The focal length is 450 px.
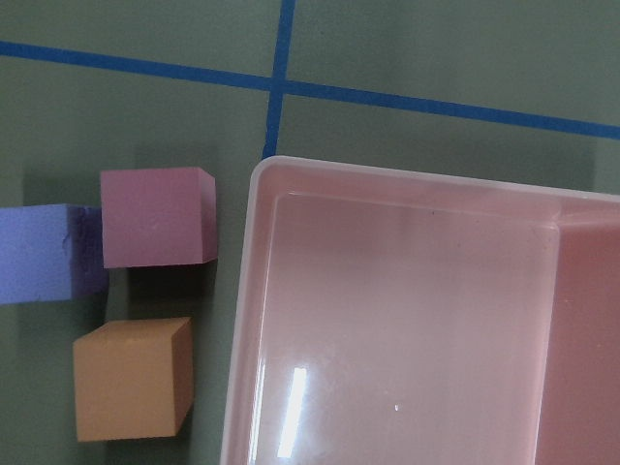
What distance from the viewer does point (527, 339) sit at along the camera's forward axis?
352 millimetres

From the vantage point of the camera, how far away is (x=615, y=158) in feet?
1.173

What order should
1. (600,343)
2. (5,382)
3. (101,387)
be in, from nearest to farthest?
1. (101,387)
2. (600,343)
3. (5,382)

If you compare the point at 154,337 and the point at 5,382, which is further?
the point at 5,382

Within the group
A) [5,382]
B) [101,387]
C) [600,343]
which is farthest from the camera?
[5,382]

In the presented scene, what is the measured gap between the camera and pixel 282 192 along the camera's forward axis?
0.336 m

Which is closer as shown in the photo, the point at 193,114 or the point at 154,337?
the point at 154,337

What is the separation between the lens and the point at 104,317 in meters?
0.332

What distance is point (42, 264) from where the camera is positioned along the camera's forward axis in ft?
0.884

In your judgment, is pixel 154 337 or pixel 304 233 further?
pixel 304 233

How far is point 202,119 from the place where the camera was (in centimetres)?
33.6

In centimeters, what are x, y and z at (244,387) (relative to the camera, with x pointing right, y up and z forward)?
(-4.0, -9.6, 27.4)

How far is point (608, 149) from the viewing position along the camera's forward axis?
35.7 cm

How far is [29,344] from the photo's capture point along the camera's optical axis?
329mm

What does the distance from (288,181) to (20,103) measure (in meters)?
0.209

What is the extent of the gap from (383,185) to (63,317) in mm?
252

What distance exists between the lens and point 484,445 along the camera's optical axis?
1.149 ft

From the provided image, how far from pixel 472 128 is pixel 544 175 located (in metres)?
0.070

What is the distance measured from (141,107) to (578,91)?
340mm

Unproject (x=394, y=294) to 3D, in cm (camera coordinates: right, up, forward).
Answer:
(6.5, -5.0, 34.5)

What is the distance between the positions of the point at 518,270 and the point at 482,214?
0.175 feet

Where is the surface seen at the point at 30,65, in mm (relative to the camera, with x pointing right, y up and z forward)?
(-205, 122, 327)

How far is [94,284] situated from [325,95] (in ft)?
0.707
